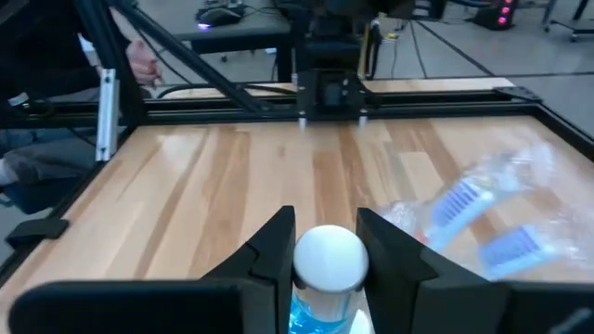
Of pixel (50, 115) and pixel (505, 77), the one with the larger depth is pixel (505, 77).
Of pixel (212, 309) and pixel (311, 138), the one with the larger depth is pixel (311, 138).
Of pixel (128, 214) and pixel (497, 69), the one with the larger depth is pixel (497, 69).
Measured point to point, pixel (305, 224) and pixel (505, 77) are 128.9 inches apart.
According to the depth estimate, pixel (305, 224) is 13.7 inches from the camera.
